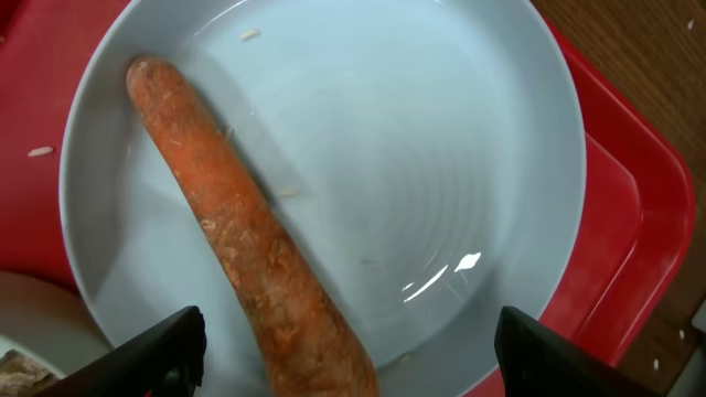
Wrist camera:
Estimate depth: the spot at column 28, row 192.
4.6 inches
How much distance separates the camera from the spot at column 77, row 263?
4.2 inches
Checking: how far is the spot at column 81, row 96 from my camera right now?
3.9 inches
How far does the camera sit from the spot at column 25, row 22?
4.3 inches
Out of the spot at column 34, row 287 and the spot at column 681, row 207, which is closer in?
the spot at column 34, row 287
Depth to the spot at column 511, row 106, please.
5.9 inches
